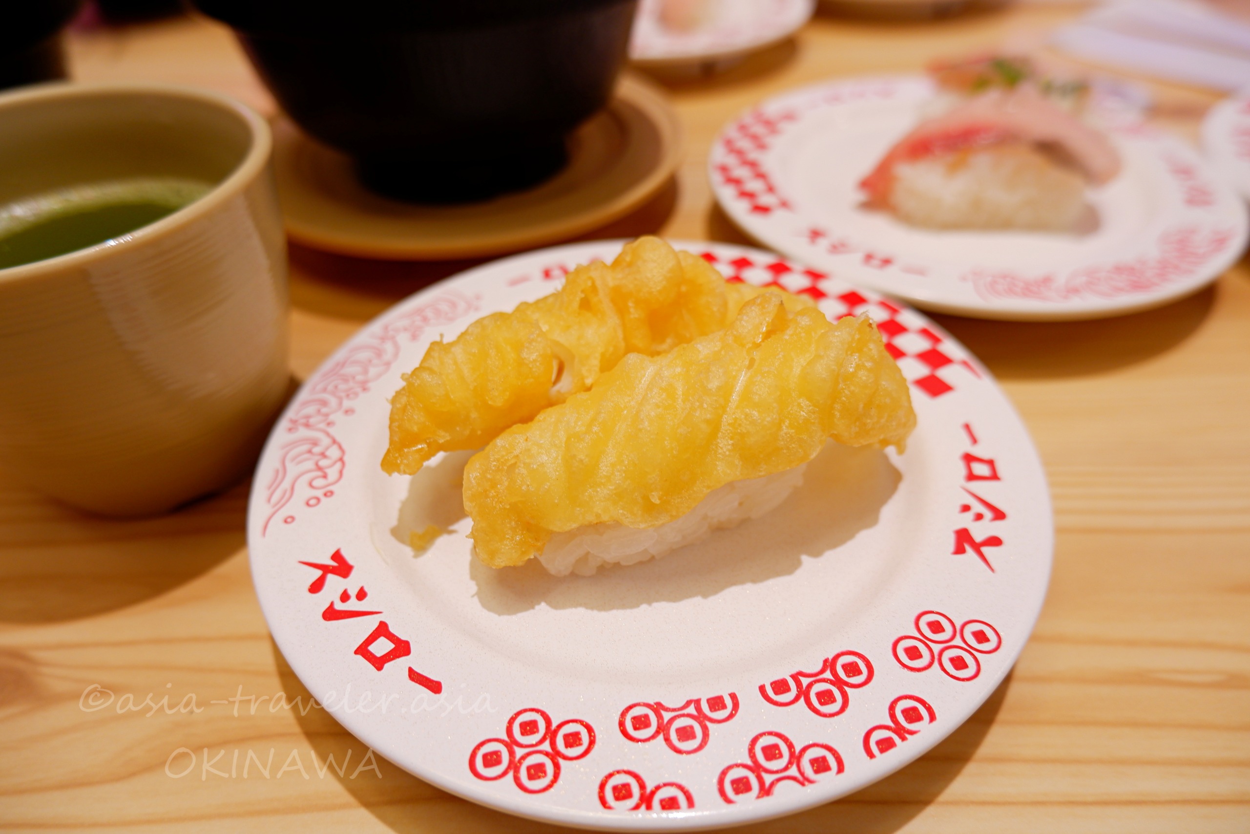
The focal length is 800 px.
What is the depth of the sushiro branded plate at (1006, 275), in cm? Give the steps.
Endpoints: (709, 177), (1249, 221)
Real span ~ 16.9 cm
Span in pixels = sqrt((1249 - 709)**2 + (221 - 177)**2) = 542 px
Distance = focal length * real span / span in pixels = 800 * 16.9 / 542 = 24.9 cm
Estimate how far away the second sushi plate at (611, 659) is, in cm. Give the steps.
Endpoints: (246, 533), (1051, 533)
Real span ~ 16.7 cm
Span in pixels = 1051 - 246 = 805 px
Distance = focal length * real span / span in pixels = 800 * 16.7 / 805 = 16.6 cm
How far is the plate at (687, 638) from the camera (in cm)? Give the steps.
Endpoints: (248, 534), (1051, 534)
Real span ~ 16.7 cm
Span in pixels = 1051 - 248 = 803 px
Distance = focal length * real span / span in pixels = 800 * 16.7 / 803 = 16.6 cm
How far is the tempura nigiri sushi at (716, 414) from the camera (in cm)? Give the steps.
Endpoints: (463, 502), (897, 365)
Real span ~ 8.3 cm
Span in pixels = sqrt((897 - 463)**2 + (502 - 365)**2) = 455 px
Distance = focal length * real span / span in pixels = 800 * 8.3 / 455 = 14.6 cm
